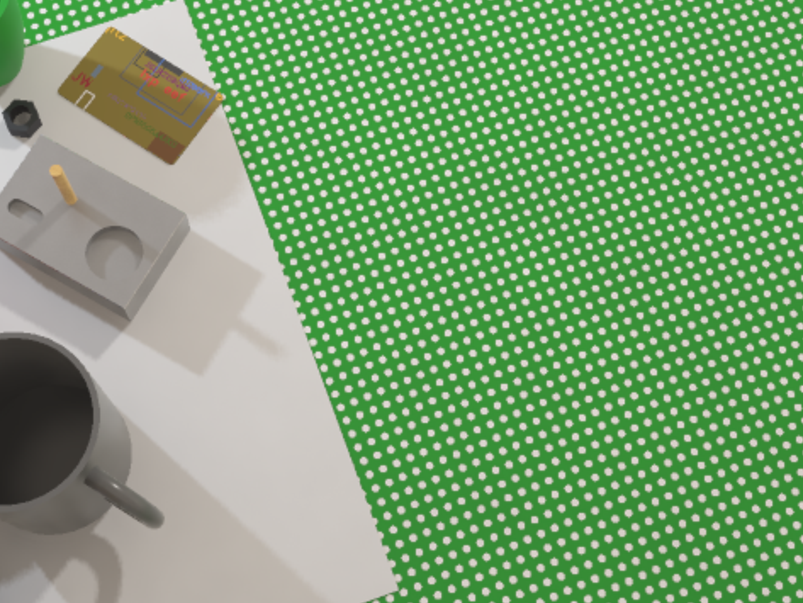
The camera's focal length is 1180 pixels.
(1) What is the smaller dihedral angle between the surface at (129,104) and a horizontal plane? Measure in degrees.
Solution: 0 deg.
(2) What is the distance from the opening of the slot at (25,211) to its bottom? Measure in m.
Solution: 0.005 m.
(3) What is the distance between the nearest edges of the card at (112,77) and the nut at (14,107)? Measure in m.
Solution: 0.016 m.
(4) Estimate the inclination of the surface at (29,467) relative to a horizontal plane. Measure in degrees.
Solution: 0 deg.
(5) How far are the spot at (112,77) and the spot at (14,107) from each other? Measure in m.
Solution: 0.061 m.
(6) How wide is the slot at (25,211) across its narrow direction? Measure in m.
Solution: 0.010 m.
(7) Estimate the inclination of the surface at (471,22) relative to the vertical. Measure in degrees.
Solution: 90 deg.
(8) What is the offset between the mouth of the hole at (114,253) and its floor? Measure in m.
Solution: 0.007 m.
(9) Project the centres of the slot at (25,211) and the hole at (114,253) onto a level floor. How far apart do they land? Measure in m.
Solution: 0.056 m.
